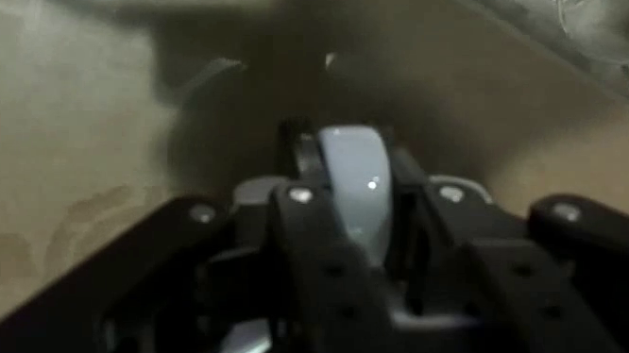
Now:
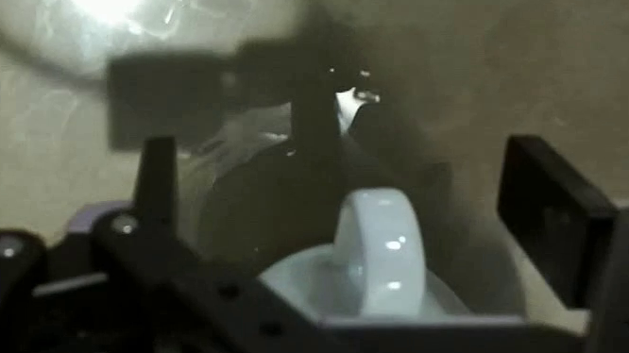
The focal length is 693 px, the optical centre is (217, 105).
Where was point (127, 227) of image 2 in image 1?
on the gripper
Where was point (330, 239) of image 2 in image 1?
hidden
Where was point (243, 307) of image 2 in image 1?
on the gripper
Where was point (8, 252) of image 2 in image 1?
on the gripper
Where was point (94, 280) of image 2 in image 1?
on the gripper
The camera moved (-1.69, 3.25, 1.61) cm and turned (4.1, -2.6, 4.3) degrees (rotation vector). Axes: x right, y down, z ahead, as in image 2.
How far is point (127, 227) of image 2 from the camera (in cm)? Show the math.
Match in image 1: it moves with the camera, so can't triangulate
Depth ≈ 11.8 cm
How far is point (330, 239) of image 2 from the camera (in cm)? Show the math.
Match in image 1: hidden, so can't triangulate
Depth ≈ 20.9 cm
